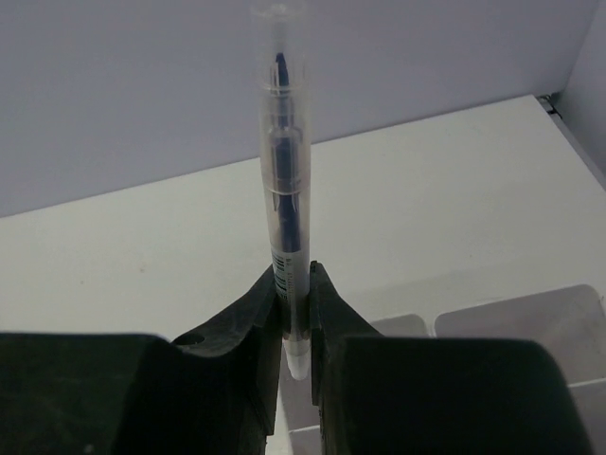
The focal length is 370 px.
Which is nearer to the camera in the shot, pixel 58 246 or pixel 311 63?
pixel 311 63

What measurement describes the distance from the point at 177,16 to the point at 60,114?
0.630 feet

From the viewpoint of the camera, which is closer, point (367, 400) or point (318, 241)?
point (367, 400)

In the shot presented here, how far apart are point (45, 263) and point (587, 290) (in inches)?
22.66

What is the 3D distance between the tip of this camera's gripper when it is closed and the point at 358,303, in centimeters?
23.2

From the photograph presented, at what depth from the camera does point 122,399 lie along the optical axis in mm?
32

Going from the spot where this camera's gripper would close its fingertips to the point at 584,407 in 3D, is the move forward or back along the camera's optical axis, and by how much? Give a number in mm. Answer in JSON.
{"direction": "forward", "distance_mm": 60}

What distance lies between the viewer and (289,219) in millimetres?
96

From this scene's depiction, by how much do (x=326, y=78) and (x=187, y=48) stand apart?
152 mm

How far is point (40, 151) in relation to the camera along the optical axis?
0.466m

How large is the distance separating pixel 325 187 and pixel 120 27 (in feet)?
0.882

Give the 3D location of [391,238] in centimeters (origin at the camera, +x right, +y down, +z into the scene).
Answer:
(8.6, 1.5, 40.0)

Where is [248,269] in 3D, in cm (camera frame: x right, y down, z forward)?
(-7.0, 5.0, 41.5)

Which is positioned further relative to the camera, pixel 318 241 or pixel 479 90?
pixel 479 90

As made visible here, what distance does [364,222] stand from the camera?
0.419 m

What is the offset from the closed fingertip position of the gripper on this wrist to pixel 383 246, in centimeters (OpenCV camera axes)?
(8.3, 0.4, 24.8)

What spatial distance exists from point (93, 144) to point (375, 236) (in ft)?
1.211

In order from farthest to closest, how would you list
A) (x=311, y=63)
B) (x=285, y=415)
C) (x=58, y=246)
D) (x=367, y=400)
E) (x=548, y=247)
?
(x=58, y=246)
(x=311, y=63)
(x=548, y=247)
(x=285, y=415)
(x=367, y=400)

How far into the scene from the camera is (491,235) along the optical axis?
379 mm

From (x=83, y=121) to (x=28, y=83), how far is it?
6.2 centimetres

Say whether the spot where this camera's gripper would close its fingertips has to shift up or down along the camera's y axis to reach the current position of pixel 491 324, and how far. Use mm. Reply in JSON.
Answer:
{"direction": "down", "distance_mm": 41}

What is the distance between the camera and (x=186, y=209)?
1.594 feet

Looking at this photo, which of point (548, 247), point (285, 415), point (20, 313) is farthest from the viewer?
point (20, 313)

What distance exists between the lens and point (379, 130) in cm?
49.4

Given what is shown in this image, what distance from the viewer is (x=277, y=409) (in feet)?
0.728

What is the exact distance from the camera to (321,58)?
0.407 meters

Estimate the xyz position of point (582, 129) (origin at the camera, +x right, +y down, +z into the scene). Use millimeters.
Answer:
(333, -117, 450)
